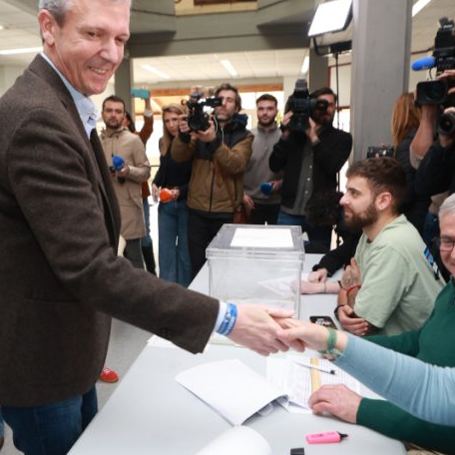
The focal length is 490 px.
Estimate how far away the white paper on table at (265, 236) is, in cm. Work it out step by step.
Endpoints: (231, 240), (293, 240)
Real size: about 24.9 cm
Size in pixels = 293 - 231 = 62 px
Depth = focal length * real size / size in pixels = 490 * 24.9 / 62 = 196.8 cm
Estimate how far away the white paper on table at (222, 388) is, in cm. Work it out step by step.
Endpoints: (175, 378), (282, 394)
Real size: about 26.3 cm
Size in pixels = sqrt((282 - 175)^2 + (394 - 378)^2) = 108 px
Depth = focal length * real size / size in pixels = 490 * 26.3 / 108 = 119.3 cm
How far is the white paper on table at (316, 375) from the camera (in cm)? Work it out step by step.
Endpoints: (266, 359), (380, 397)
Real size: about 31.1 cm
Size in pixels = sqrt((380 - 266)^2 + (397 - 359)^2) = 120 px
Depth = focal length * real size / size in pixels = 490 * 31.1 / 120 = 127.0 cm
